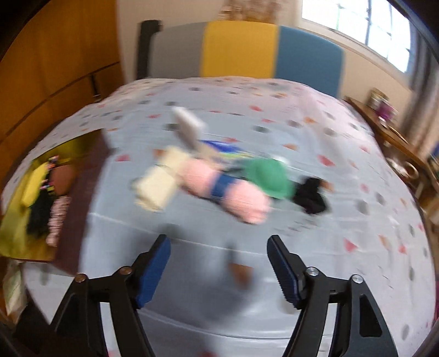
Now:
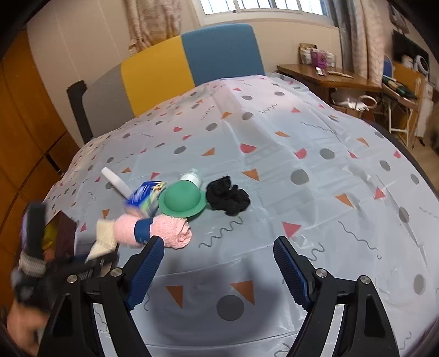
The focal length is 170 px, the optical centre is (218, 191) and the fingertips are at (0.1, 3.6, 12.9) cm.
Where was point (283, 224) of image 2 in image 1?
[345, 240]
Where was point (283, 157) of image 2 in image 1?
[352, 184]
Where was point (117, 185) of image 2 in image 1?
[197, 130]
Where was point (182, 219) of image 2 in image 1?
[264, 196]
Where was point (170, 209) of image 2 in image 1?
[260, 180]
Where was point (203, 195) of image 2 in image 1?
[289, 183]
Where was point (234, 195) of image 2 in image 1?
[317, 197]
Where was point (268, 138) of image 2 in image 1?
[343, 162]
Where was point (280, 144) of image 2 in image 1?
[351, 172]
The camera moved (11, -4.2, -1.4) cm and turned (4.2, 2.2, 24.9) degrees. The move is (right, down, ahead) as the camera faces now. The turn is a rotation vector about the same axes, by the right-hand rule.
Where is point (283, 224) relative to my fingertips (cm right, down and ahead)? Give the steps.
In image 1: (345, 240)
Lens distortion: too large to triangulate
Depth by eye ≈ 20.8 cm
Right of the camera ≈ 8.6 cm
Down from the camera ≈ 4.3 cm
Offset = (right, down, depth) − fingertips = (8.6, 4.3, 20.8) − (0.1, 3.6, 12.9) = (8.5, 0.7, 7.9) cm
Between the fingers? no
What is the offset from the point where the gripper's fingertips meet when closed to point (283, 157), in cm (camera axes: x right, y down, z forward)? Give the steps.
In image 1: (352, 184)
Lens distortion: too large to triangulate
Depth by eye ≈ 27.4 cm
Right of the camera ≈ 11.3 cm
Down from the camera ≈ -5.9 cm
Offset = (right, down, depth) − fingertips = (11.3, -5.9, 27.4) − (0.1, 3.6, 12.9) = (11.2, -9.5, 14.5) cm
Between the fingers? no
